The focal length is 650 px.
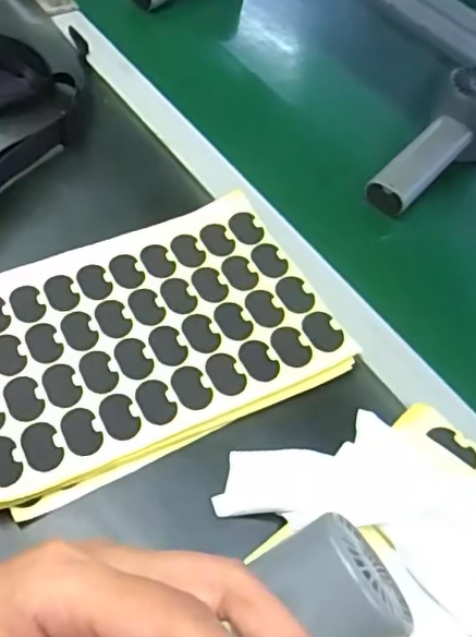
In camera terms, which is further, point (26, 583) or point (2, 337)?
point (2, 337)

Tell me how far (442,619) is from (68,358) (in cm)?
23.6

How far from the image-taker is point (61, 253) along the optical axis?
16.62 inches

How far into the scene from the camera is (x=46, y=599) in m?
0.162

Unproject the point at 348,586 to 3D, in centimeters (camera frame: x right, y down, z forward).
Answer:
(4.2, 10.2, 24.7)

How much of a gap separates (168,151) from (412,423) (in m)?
0.280

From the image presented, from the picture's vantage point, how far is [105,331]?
0.389 m

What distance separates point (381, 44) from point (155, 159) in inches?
14.93

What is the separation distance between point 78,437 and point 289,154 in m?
0.573

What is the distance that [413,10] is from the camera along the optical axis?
2.400 ft

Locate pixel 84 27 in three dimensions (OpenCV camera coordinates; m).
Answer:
(-0.144, -0.272, 0.601)

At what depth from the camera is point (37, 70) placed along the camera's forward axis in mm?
523

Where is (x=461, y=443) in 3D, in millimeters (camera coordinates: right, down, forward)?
(120, 67, 354)

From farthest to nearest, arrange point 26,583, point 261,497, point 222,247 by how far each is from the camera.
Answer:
point 222,247 → point 261,497 → point 26,583

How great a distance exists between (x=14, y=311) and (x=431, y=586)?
0.275 metres

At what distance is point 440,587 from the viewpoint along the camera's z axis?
0.305m

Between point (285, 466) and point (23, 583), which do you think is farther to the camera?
point (285, 466)

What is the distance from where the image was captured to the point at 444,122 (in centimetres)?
53.0

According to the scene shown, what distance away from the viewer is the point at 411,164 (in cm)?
50.5

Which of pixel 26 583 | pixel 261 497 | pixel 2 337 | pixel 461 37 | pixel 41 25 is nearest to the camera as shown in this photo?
pixel 26 583

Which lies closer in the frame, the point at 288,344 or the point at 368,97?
the point at 288,344

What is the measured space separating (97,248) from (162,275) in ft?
0.163

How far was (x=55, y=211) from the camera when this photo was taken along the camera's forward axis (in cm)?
46.0
